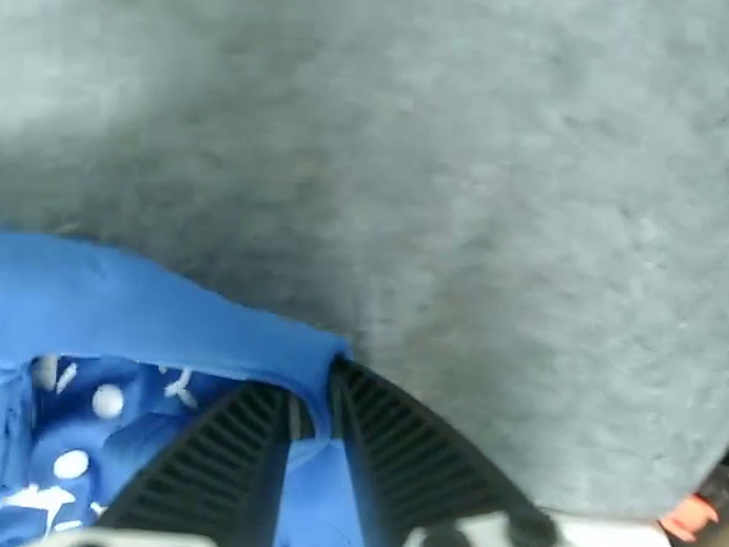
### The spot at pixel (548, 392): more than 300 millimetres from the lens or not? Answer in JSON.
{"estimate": false}

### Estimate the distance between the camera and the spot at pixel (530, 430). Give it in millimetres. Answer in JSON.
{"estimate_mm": 215}

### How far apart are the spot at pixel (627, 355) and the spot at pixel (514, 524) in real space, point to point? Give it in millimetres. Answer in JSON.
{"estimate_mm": 155}

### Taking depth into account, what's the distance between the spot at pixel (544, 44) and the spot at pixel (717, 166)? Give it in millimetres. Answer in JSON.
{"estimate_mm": 73}

